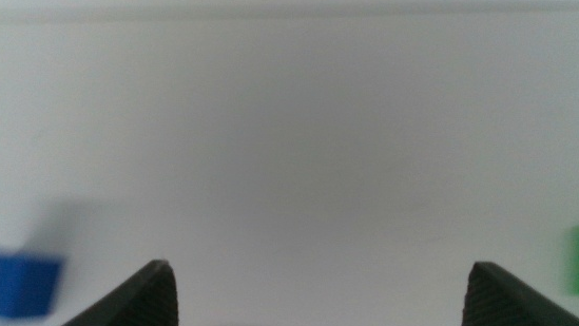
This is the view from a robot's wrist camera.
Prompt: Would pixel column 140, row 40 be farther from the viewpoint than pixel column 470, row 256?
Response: yes

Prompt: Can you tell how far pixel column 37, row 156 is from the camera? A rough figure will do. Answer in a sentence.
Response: Looking through the camera, pixel column 37, row 156 is about 47 cm away.

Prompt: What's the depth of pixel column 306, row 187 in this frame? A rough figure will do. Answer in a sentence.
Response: Pixel column 306, row 187 sits 41 cm from the camera.

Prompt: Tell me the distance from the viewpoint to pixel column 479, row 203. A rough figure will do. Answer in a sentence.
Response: Pixel column 479, row 203 has a depth from the camera of 39 cm.

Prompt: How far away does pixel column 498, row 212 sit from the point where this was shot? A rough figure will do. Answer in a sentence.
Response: Seen from the camera, pixel column 498, row 212 lies at a depth of 38 cm.

